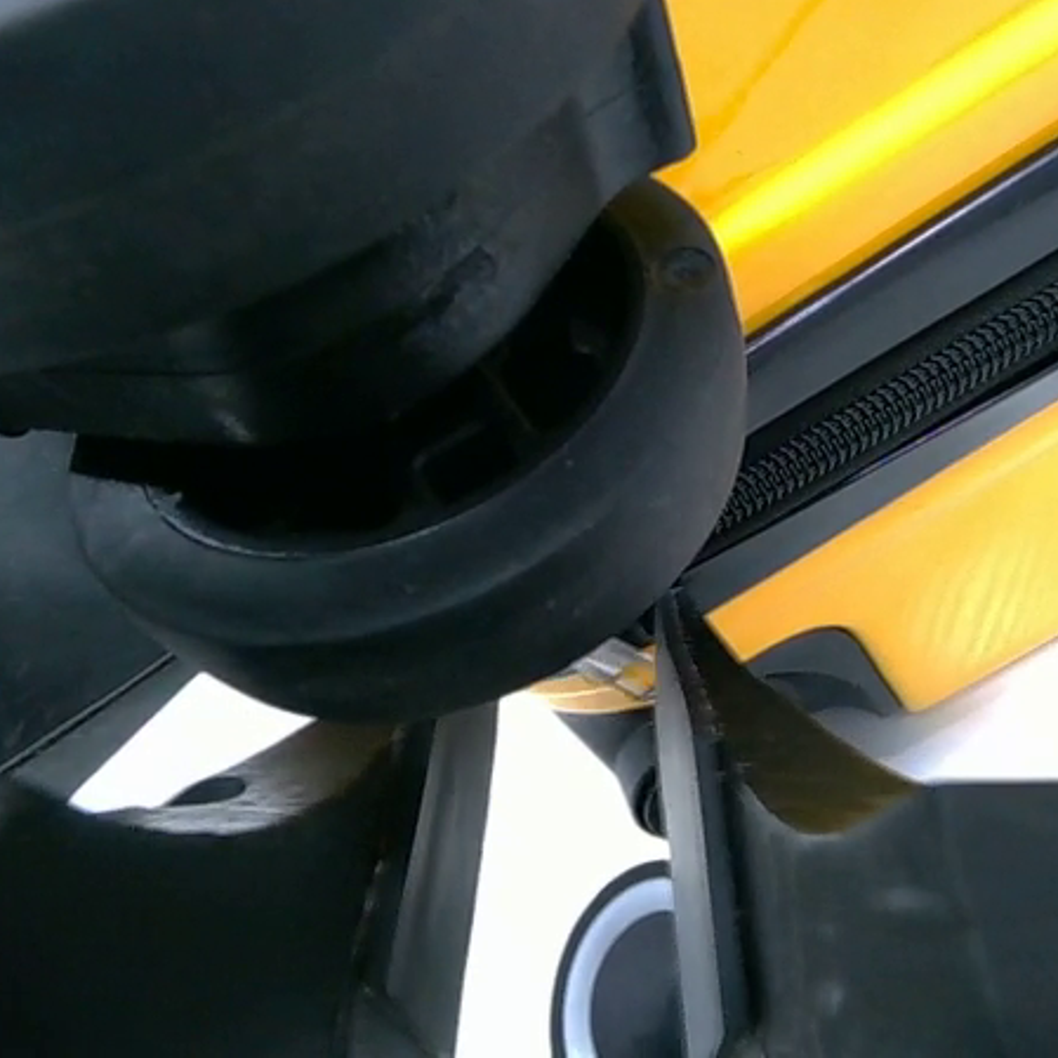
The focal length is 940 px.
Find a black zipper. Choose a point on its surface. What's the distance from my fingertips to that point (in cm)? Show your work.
Where the fingertips would meet: at (577, 620), depth ≈ 14.9 cm
Black zipper: at (1030, 316), depth ≈ 15.5 cm
Forward = object depth - fingertip depth = 15.5 - 14.9 = 0.6 cm
Right of the fingertips ≈ 7.5 cm
Down from the fingertips ≈ -5.0 cm
Straight-line distance = √(forward² + right² + down²) = √(0.6² + 7.5² + (-5.0)²) = 9.0 cm
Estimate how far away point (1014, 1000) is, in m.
0.03
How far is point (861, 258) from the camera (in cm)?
14.0
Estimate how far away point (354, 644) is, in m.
0.08
